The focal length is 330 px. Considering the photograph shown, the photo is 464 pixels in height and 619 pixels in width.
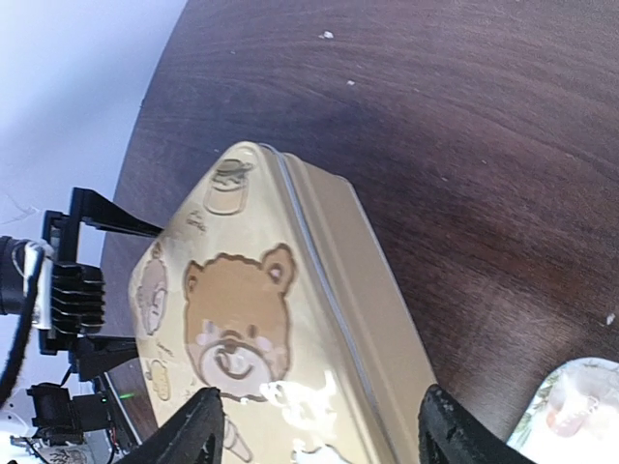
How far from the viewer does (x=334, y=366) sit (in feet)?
0.35

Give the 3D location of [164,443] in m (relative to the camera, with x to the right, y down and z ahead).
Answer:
(-0.033, 0.047, 0.057)

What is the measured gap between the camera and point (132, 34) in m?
0.42

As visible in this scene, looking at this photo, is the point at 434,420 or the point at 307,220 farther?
the point at 307,220

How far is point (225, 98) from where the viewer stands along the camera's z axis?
290 mm

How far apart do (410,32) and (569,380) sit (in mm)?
207

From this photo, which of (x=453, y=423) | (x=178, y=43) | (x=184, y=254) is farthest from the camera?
(x=178, y=43)

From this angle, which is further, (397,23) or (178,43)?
(178,43)

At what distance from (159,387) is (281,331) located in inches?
5.10

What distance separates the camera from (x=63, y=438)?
317 millimetres

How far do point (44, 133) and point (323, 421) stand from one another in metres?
0.56

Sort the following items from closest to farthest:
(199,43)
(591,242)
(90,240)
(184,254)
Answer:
(591,242) → (184,254) → (199,43) → (90,240)

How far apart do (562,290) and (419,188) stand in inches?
3.51

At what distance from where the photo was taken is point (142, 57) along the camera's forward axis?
44.9 centimetres

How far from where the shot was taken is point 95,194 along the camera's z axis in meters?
0.20

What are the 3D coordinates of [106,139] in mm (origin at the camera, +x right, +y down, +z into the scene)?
(-345, -150, 456)

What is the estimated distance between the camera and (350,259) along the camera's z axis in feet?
0.47

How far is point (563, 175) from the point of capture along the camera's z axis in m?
0.12

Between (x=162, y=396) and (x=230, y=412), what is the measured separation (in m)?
0.08

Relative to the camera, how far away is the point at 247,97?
26.8cm

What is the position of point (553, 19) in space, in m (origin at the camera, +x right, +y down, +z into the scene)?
(0.132, -0.116, 0.120)

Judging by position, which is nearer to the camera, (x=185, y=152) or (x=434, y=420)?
(x=434, y=420)

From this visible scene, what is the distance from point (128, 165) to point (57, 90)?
7.24 inches
